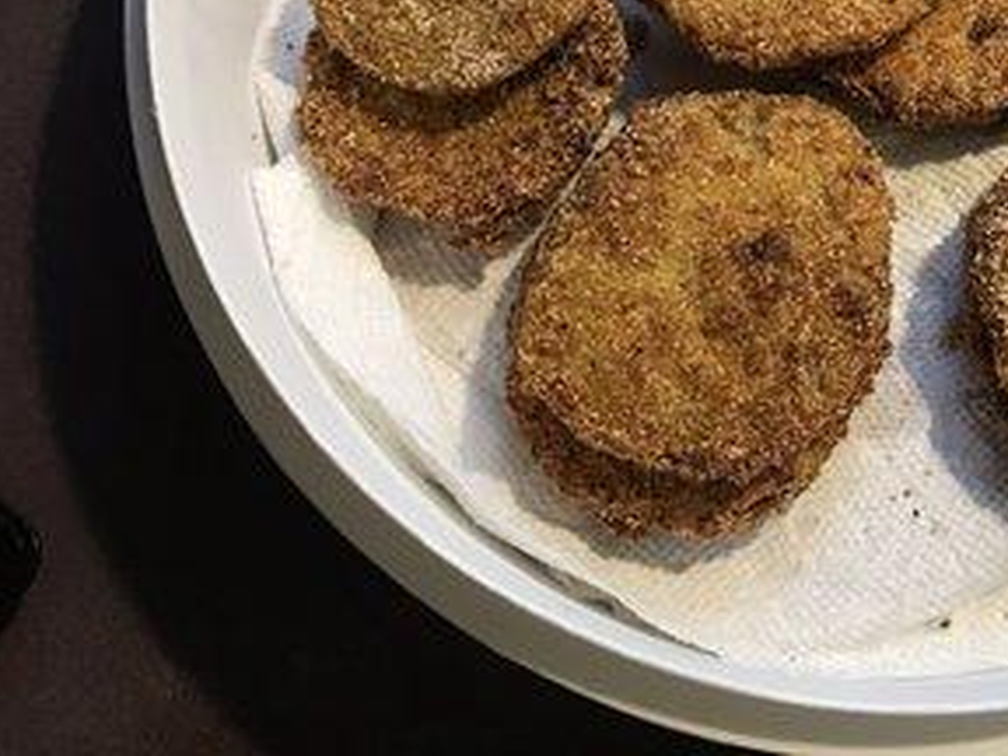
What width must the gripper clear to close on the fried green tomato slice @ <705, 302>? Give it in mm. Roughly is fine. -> 66 mm
